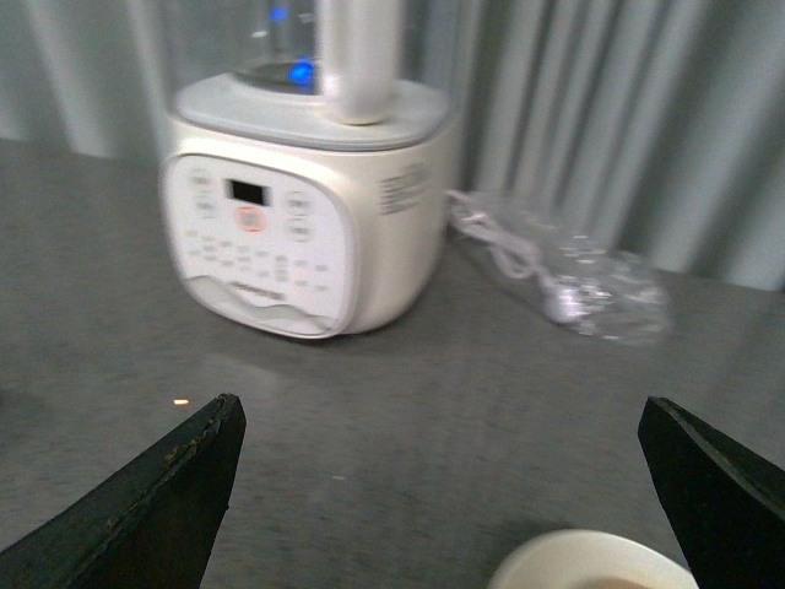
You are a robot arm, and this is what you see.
Looking through the gripper camera, what's the vertical distance between the gripper's aim line and the white bowl near 570,558 (millimeters)? A rough figure will do. Number only. Use signs: + is up.
Answer: -153
what is distance of the white bowl near 570,558 to the camera
I need it in millimeters. A rough figure will do. Number only.
Answer: 231
If I wanted my jaws lined up with the white bowl near 570,558, how far would I slide sideways (millimeters)? A rough figure will do. Number only. Use signs: + is right.
Answer: +77
